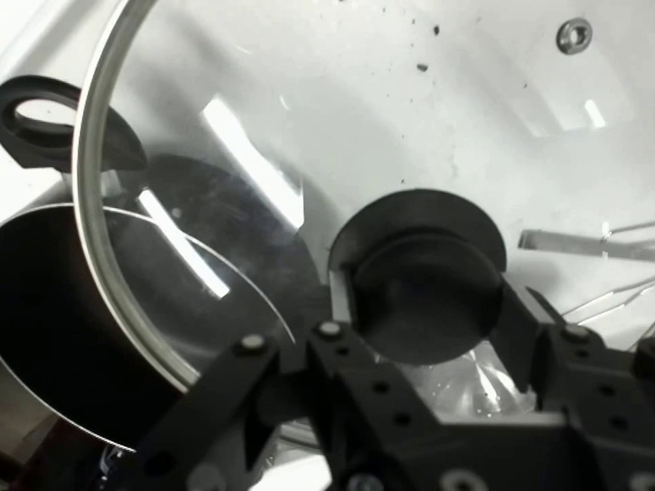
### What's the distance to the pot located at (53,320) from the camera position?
about 46.0 centimetres

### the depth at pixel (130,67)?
about 35.5 centimetres

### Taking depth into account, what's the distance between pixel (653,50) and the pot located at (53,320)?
about 50.9 centimetres

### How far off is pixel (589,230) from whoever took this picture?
about 36.5 centimetres

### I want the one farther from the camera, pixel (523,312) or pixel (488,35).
pixel (488,35)

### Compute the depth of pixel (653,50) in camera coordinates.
about 29.8 centimetres

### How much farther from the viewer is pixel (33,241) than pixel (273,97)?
about 6.7 centimetres

